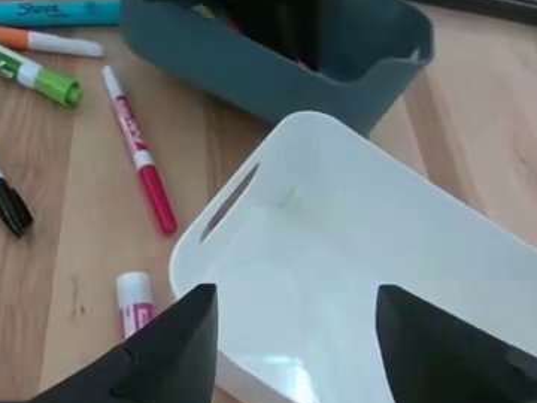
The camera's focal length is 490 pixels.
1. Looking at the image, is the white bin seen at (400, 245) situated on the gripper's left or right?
Right.
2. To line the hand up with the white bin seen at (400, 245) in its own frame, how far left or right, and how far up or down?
Right: 7.8cm and down: 6.4cm.
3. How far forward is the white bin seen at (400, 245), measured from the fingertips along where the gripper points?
17.5cm.
